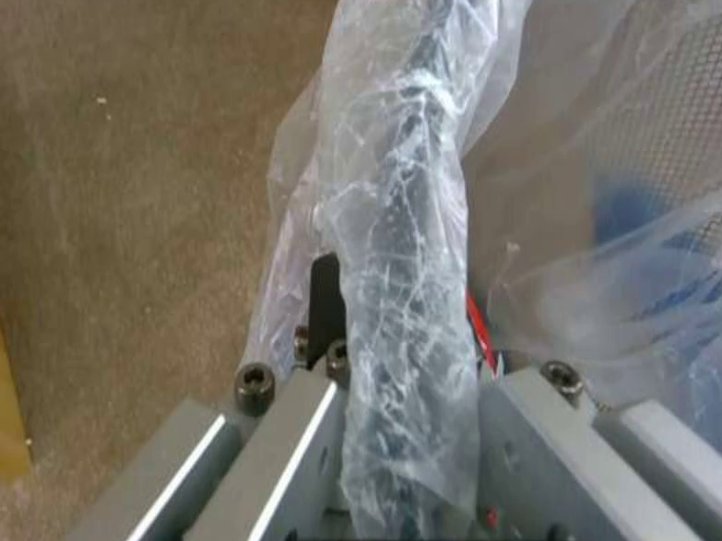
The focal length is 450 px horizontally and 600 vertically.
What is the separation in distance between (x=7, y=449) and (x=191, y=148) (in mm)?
336

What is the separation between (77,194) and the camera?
1.775 feet

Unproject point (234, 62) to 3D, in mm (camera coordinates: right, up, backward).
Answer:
(-196, 242, -679)

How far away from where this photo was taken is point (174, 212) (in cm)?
56.3

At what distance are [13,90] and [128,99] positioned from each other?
0.15m

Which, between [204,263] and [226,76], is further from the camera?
[226,76]

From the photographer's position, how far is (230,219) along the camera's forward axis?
576 mm

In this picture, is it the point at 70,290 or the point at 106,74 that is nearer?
the point at 70,290

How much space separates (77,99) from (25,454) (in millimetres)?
360

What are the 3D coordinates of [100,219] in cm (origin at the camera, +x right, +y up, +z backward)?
(-32.3, 4.7, -53.5)

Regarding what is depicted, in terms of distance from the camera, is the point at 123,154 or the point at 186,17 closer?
the point at 123,154

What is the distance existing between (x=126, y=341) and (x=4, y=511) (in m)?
0.16

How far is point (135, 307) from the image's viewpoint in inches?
19.97

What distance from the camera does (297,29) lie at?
73.4cm

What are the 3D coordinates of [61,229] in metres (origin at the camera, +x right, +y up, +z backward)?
(-0.363, 0.038, -0.520)

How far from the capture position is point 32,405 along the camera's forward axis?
0.45 metres

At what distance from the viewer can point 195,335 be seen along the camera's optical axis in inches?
20.20

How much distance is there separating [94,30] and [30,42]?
86mm

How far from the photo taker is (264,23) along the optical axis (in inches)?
28.53

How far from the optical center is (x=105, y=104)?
0.60 m

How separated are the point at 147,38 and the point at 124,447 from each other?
1.513 feet
